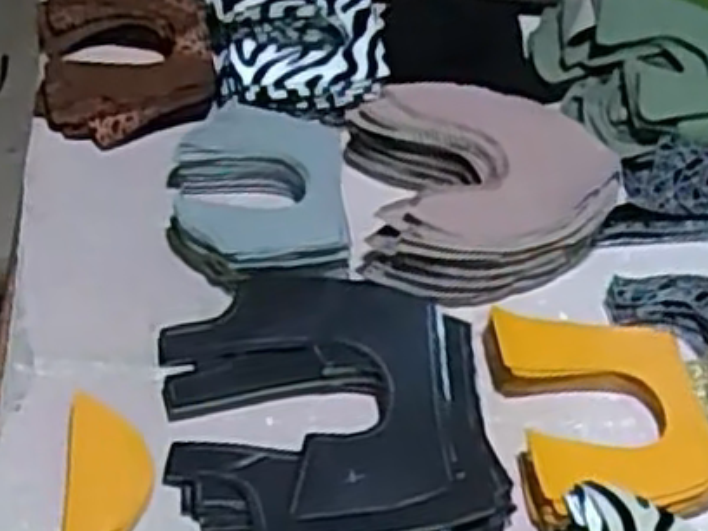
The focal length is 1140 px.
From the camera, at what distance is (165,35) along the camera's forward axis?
0.922m

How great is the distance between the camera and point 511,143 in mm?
851

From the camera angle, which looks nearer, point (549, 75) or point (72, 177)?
point (72, 177)

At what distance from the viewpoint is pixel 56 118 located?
0.850 metres

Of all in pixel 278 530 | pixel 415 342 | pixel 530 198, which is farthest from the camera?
pixel 530 198

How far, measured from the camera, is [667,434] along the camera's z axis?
2.312 ft

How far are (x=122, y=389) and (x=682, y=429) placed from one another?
1.122 feet

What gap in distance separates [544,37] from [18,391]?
53.2 centimetres

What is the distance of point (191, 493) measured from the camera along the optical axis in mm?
642

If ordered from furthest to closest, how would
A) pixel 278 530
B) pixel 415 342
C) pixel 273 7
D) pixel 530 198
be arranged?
pixel 273 7
pixel 530 198
pixel 415 342
pixel 278 530

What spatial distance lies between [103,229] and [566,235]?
0.321 metres

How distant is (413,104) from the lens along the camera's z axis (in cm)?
86.7

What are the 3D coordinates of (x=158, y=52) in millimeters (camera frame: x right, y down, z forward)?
(-160, -175, 932)

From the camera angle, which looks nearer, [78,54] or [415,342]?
[415,342]

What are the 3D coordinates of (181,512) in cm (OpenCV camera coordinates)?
(-9.7, 13.9, 63.5)

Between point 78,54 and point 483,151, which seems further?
point 78,54

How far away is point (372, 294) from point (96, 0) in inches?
14.62

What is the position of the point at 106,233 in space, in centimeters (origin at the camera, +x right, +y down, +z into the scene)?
(-17.2, -2.2, 78.9)

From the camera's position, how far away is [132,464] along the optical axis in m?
0.640

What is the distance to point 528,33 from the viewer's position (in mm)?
974

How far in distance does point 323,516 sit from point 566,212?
293 mm

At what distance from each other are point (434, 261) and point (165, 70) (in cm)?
28.2

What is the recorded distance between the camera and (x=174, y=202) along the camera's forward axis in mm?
812
